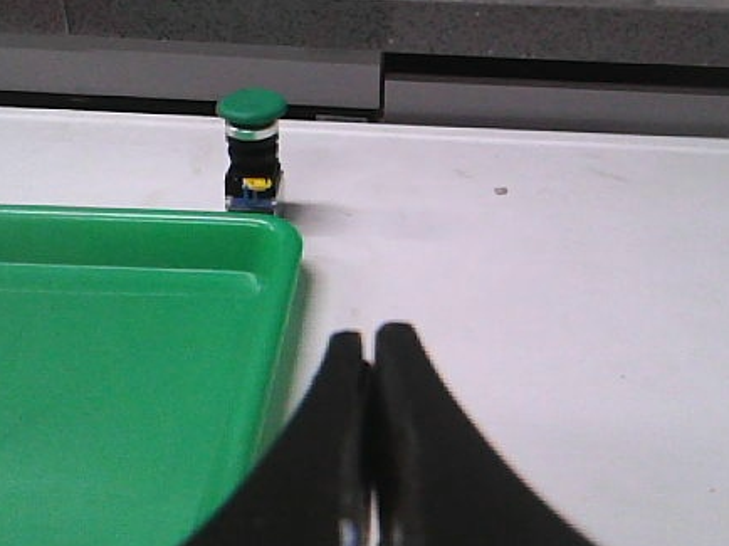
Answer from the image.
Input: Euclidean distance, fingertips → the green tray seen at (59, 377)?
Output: ~0.297m.
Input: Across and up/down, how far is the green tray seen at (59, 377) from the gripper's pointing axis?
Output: 0.141m left, then 0.148m down.
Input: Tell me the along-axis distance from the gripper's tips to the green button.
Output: ~0.330m.
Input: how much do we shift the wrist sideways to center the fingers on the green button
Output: 0.068m left.
